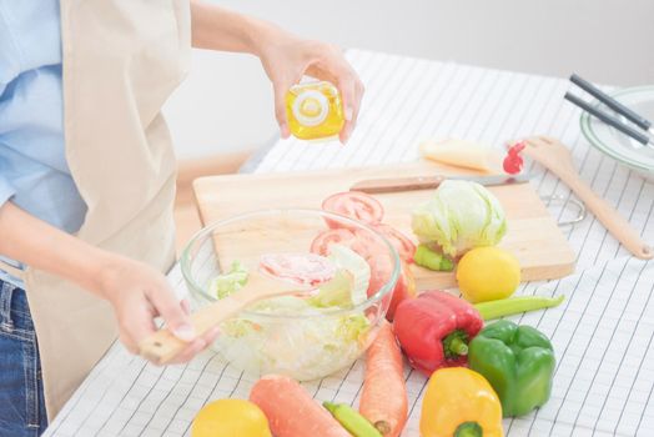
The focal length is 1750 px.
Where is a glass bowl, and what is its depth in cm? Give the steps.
Location: (291, 317)
Edge pixels: (181, 257), (381, 320)
Span in the image = sqrt((381 - 181)**2 + (320 - 257)**2) = 210 px
True span ~ 21.7 cm
Distance from the camera = focal length * true span / span in the image = 1750 * 21.7 / 210 = 180.8 cm
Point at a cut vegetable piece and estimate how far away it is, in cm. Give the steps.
Location: (462, 154)
Edge pixels: (421, 147), (499, 160)
Span in the image = sqrt((499 - 421)**2 + (160 - 147)**2) = 79 px
True span ~ 9.9 cm
Distance from the camera = focal length * true span / span in the image = 1750 * 9.9 / 79 = 219.3 cm
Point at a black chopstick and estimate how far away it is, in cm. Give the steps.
Location: (609, 120)
Edge pixels: (566, 94), (653, 144)
Span in the image = sqrt((653 - 566)**2 + (144 - 94)**2) = 100 px
True span ~ 12.5 cm
Distance from the camera = focal length * true span / span in the image = 1750 * 12.5 / 100 = 218.8 cm
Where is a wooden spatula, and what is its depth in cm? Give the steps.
Location: (217, 315)
Edge pixels: (141, 355), (313, 287)
Span in the image = sqrt((313 - 141)**2 + (355 - 287)**2) = 185 px
True span ~ 17.5 cm
Distance from the camera = focal length * true span / span in the image = 1750 * 17.5 / 185 = 165.5 cm
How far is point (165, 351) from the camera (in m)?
1.569
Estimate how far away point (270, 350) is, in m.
1.791
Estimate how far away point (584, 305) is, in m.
1.966
